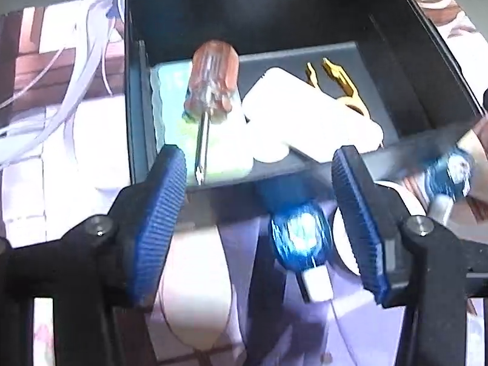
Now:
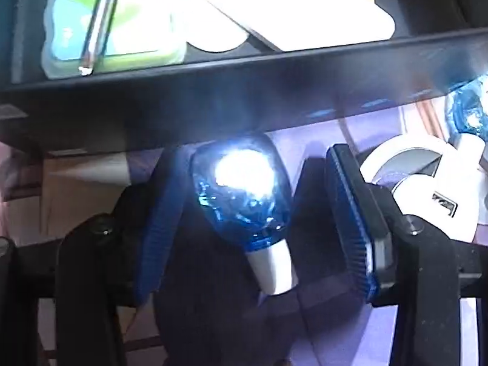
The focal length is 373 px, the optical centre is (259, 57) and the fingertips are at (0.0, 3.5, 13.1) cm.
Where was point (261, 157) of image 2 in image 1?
[314, 215]
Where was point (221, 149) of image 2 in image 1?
[291, 214]
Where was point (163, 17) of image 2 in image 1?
[237, 142]
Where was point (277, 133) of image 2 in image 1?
[322, 202]
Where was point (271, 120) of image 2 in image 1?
[318, 198]
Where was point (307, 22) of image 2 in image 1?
[326, 137]
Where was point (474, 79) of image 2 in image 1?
[443, 158]
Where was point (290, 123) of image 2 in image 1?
[329, 198]
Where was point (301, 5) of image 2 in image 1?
[321, 126]
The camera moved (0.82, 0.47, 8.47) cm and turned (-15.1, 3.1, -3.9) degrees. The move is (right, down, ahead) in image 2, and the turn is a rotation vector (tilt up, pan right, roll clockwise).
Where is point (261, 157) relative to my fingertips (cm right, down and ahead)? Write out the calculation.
Same point in image 1: (314, 215)
Lens distortion: too large to triangulate
Estimated depth ~ 11.4 cm
Right of the camera = (x - centre x) * depth / focal length = (261 - 259) * 11.4 / 373 = 0.1 cm
Down from the camera = (y - centre y) * depth / focal length = (157 - 57) * 11.4 / 373 = 3.1 cm
From the fingertips = (right, down, depth) - fingertips = (0.1, 3.1, 11.4) - (0.0, 3.5, 13.1) = (0.1, -0.4, -1.7) cm
Between the fingers? yes
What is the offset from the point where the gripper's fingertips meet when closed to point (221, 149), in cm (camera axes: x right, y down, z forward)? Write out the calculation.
Same point in image 1: (291, 214)
Lens distortion: too large to triangulate
Estimated depth ~ 11.4 cm
Right of the camera = (x - centre x) * depth / focal length = (221 - 259) * 11.4 / 373 = -1.2 cm
Down from the camera = (y - centre y) * depth / focal length = (149 - 57) * 11.4 / 373 = 2.8 cm
From the fingertips = (right, down, depth) - fingertips = (-1.2, 2.8, 11.4) - (0.0, 3.5, 13.1) = (-1.2, -0.7, -1.7) cm
Between the fingers? yes
